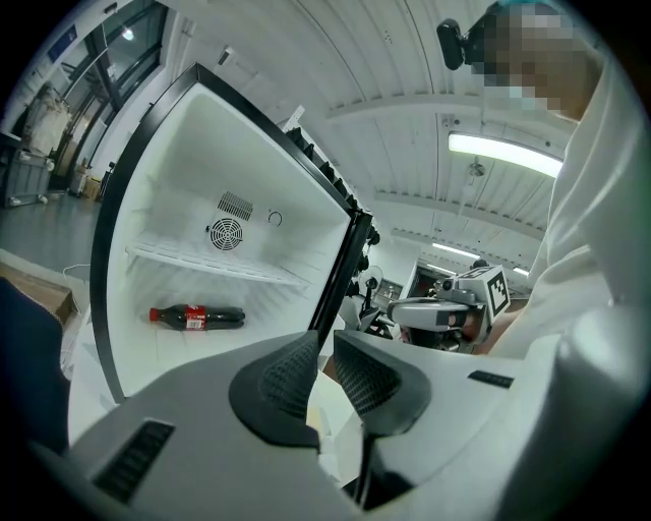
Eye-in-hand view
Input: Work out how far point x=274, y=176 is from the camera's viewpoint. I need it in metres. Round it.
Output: 0.26m
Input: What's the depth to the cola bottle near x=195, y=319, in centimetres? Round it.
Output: 28cm
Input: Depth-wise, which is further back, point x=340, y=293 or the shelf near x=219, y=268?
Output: point x=340, y=293
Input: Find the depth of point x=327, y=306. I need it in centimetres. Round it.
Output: 36cm
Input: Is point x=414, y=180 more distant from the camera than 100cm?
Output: yes
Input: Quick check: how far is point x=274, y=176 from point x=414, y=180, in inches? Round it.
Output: 101in
